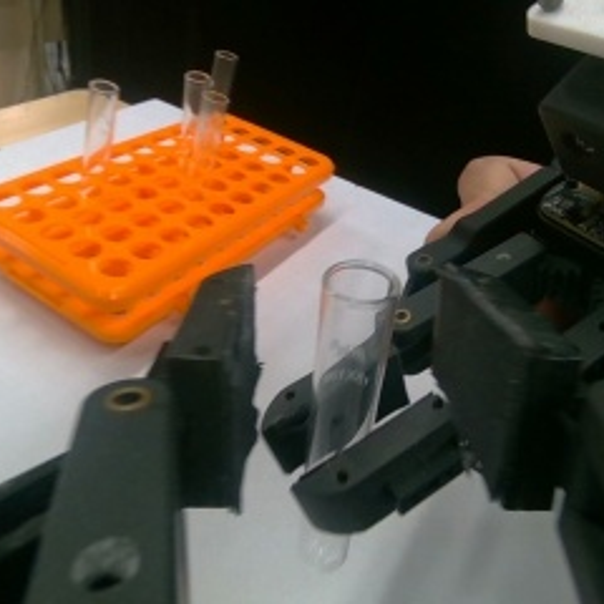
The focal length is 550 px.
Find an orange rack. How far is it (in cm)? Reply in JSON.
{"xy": [109, 237], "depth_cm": 31.3}
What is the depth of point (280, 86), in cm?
120.8
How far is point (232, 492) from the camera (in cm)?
8.2
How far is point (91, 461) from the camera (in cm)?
6.2
